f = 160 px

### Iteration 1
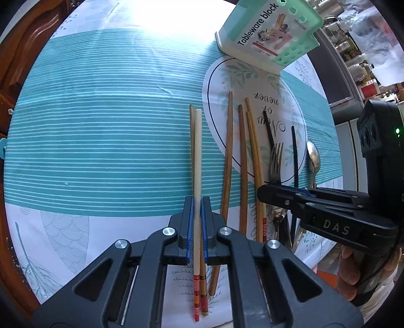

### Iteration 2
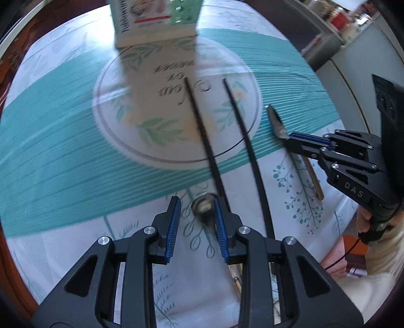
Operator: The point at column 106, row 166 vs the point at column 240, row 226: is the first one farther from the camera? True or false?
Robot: True.
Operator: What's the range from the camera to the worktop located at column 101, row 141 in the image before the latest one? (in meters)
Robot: 0.116 meters.
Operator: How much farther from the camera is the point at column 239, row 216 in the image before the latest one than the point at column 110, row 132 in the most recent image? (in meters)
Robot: 0.031 meters.
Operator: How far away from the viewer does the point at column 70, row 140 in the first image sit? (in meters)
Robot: 0.104 meters.
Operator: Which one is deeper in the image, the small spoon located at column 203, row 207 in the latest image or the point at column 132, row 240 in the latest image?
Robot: The small spoon located at column 203, row 207 in the latest image.
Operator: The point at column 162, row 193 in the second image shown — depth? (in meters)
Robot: 0.119 meters.
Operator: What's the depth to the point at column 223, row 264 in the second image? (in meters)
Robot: 0.114 meters.
